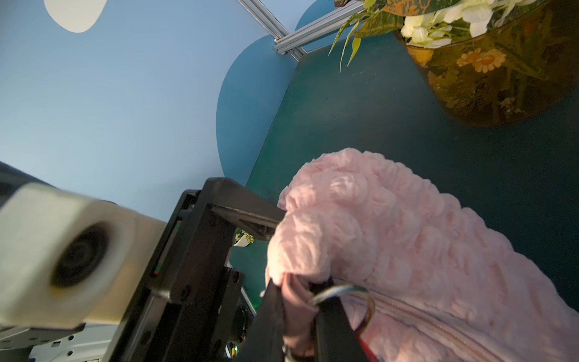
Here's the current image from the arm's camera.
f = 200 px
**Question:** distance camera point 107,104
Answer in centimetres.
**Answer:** 53.1 cm from the camera.

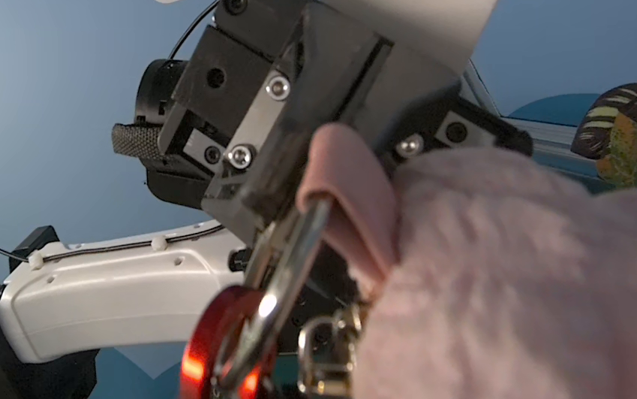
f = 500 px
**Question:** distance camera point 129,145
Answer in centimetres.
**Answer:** 24.3 cm from the camera.

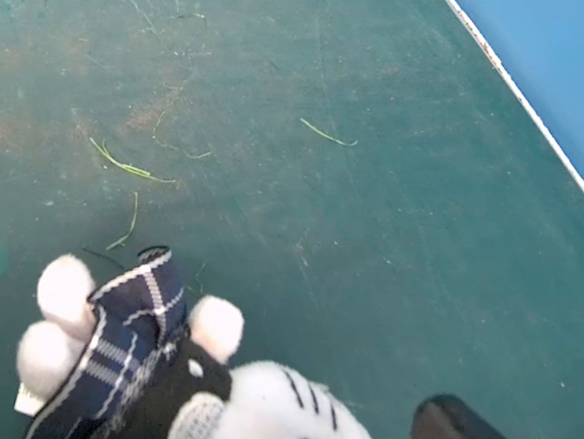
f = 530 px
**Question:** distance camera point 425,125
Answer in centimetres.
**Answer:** 26.2 cm from the camera.

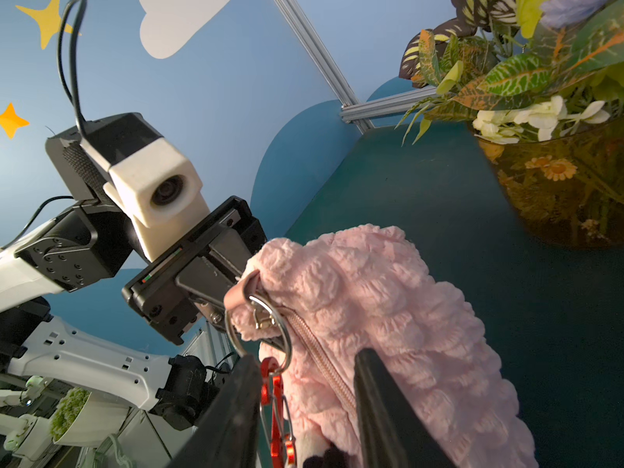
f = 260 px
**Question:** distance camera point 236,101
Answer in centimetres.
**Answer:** 70.7 cm from the camera.

